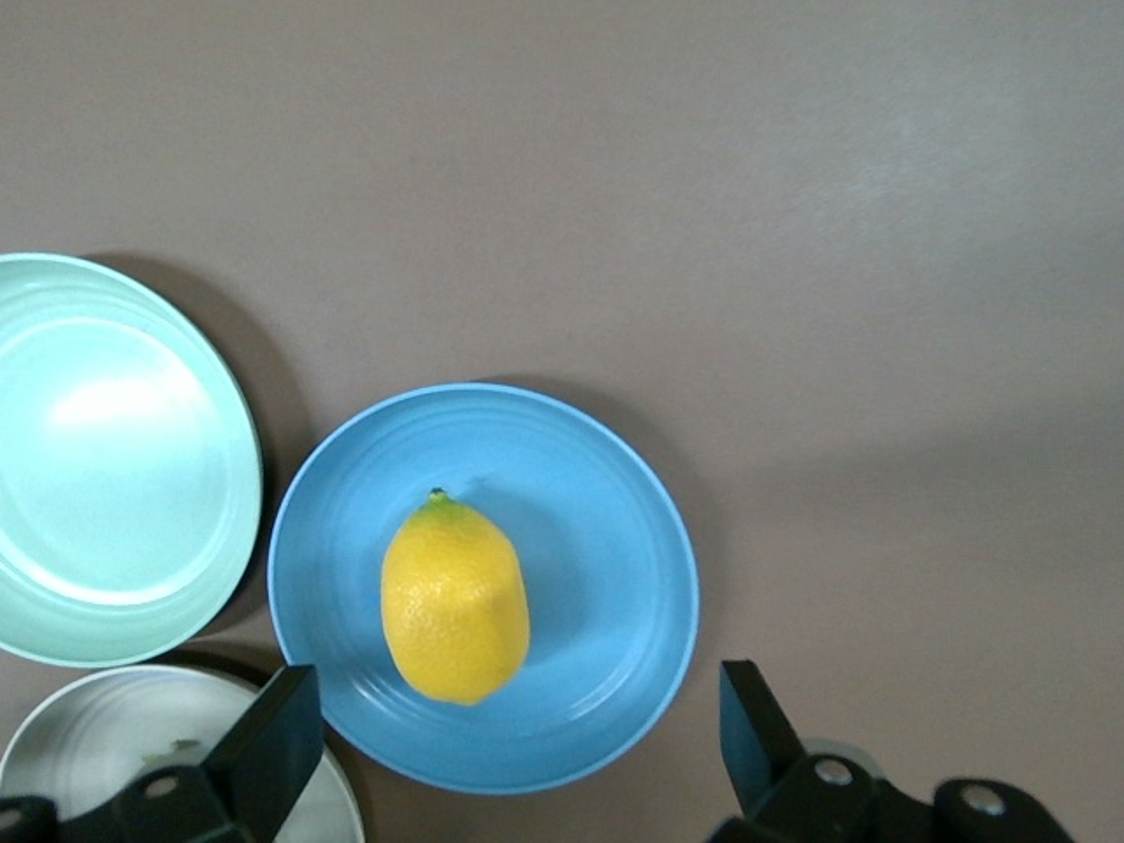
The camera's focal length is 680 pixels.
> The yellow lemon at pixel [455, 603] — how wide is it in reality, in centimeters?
Best guess: 5.9cm.
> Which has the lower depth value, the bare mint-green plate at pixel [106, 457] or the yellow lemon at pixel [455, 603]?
the yellow lemon
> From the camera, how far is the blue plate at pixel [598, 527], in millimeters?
Somewhere near 310mm.
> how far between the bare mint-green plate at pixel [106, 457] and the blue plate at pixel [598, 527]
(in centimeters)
Close to 23.6cm.
